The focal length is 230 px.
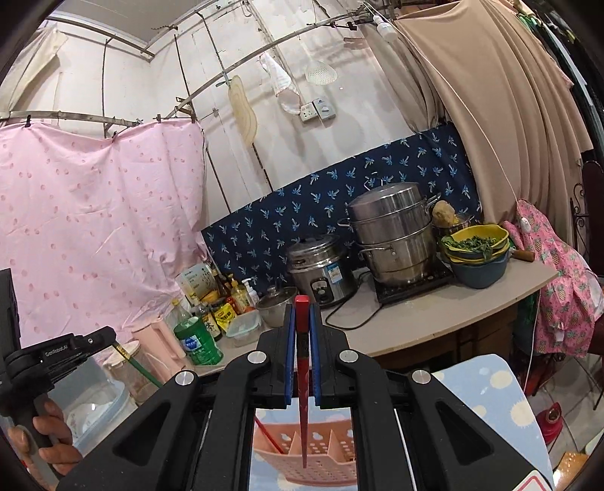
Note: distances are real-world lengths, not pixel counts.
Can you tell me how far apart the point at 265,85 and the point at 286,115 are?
246 mm

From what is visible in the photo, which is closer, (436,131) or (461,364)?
(461,364)

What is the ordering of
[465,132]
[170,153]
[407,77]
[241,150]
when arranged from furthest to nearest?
[241,150], [170,153], [407,77], [465,132]

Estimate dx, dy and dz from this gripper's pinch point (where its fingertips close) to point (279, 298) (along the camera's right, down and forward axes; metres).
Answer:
(-0.095, 0.139, 0.771)

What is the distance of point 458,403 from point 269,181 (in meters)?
1.25

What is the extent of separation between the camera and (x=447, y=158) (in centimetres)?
82.8

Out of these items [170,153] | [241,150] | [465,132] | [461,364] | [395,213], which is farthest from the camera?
[241,150]

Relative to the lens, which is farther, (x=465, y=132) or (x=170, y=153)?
(x=170, y=153)

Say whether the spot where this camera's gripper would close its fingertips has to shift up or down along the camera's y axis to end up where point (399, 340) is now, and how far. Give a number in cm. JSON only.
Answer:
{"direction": "down", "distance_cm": 19.6}

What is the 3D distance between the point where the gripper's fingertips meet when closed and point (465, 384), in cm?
46.3

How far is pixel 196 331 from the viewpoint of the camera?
740mm

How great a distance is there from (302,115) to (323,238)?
0.65m

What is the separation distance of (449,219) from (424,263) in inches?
8.45

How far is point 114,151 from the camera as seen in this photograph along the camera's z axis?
29.56 inches

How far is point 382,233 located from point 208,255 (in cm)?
99.6

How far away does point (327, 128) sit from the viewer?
107.1 cm

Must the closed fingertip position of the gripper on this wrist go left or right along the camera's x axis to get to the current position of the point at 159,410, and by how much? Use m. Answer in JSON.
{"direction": "left", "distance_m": 0.042}

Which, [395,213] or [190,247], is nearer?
[395,213]

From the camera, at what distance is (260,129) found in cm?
113.0

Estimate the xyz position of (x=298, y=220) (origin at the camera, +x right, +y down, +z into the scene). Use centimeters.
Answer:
(-2.6, -15.8, 111.3)

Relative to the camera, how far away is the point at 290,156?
1144 millimetres

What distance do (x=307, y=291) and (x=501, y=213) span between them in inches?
37.04

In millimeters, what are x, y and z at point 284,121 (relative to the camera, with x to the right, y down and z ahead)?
(-103, -704, 1098)

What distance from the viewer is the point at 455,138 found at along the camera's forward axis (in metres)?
0.81

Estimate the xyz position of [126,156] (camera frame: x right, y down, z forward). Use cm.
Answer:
(-85.0, -46.9, 80.9)

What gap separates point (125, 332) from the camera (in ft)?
2.07

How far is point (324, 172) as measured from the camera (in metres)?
1.02
